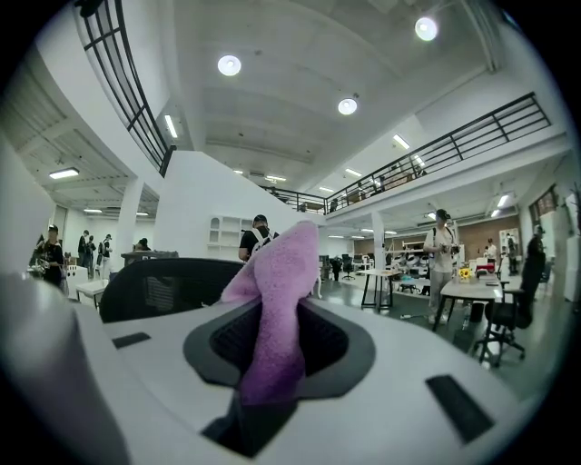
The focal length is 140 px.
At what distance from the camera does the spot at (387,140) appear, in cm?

361.4

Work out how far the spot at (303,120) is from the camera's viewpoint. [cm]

382.7

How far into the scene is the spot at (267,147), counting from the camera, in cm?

509.1

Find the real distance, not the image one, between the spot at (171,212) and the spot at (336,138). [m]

5.615

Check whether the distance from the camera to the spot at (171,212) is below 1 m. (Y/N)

N.

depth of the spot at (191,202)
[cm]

248.3

